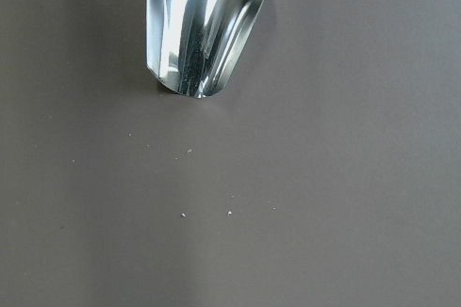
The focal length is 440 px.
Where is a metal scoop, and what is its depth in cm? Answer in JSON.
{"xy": [205, 10], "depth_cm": 35.9}
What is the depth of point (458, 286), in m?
0.364
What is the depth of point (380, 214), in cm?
36.8
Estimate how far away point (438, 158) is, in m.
0.367
